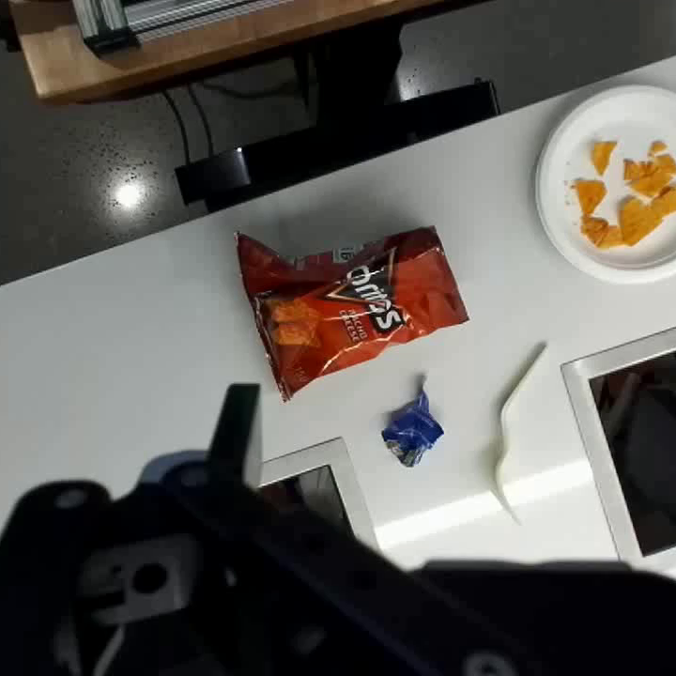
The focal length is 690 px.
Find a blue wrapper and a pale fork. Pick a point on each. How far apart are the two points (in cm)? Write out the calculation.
Blue wrapper: at (412, 431), depth ≈ 54.7 cm
Pale fork: at (509, 422), depth ≈ 55.4 cm
Gap in the image plane ≈ 7.9 cm
Depth gap = 55.4 − 54.7 = 0.7 cm
Straight-line distance = √(gap in the image plane² + depth gap²) = √(7.9² + 0.7²) = 7.9 cm
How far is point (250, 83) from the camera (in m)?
1.43
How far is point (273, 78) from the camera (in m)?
1.43
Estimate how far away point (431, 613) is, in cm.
7.5
